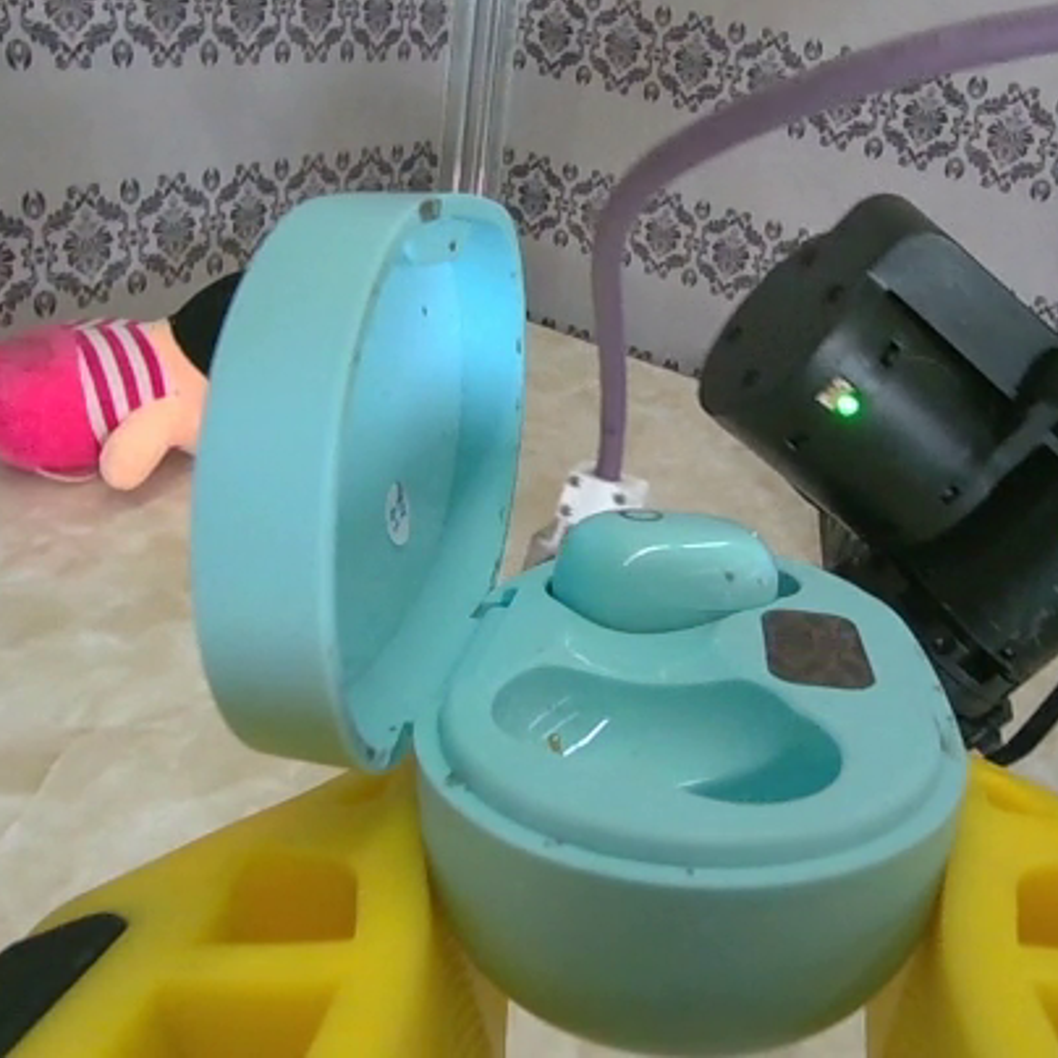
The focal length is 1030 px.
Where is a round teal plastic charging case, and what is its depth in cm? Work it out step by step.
Pixel: (690, 815)
Edges: (226, 324), (873, 992)
Span in the image = √((873 − 226)² + (992 − 324)²) = 930 px
True span ≈ 5.7 cm
Distance from the camera = focal length × true span / span in the image = 1030 × 5.7 / 930 = 6.3 cm
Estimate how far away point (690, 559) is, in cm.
9.1
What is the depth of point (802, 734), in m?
0.074
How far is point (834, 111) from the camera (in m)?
0.736
